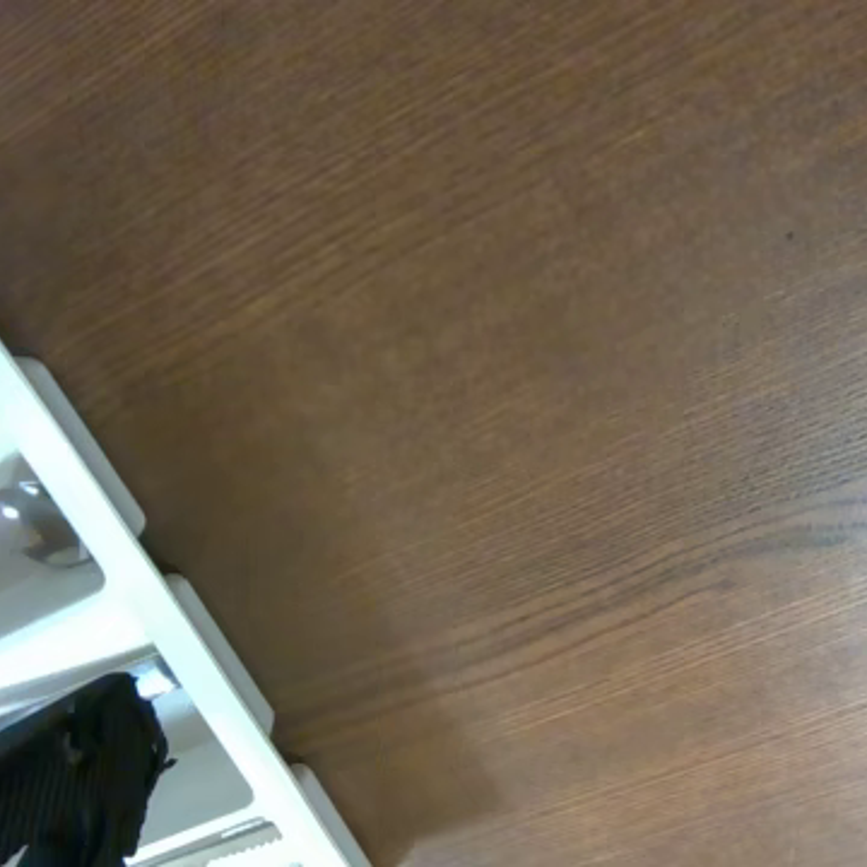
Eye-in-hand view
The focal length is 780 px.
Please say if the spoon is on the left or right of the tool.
Left
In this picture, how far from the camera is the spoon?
About 345 millimeters
